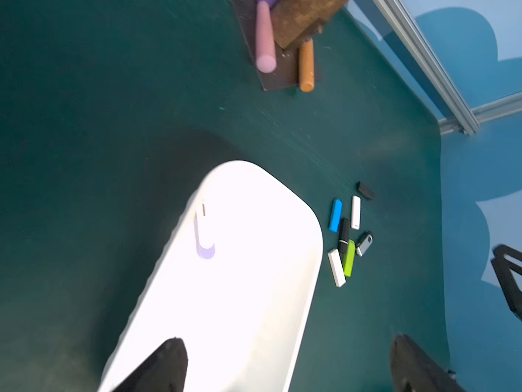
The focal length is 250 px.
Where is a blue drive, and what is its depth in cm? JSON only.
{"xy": [337, 203], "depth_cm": 41.7}
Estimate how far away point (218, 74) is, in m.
0.30
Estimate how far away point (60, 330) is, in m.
0.19
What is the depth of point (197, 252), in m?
0.26
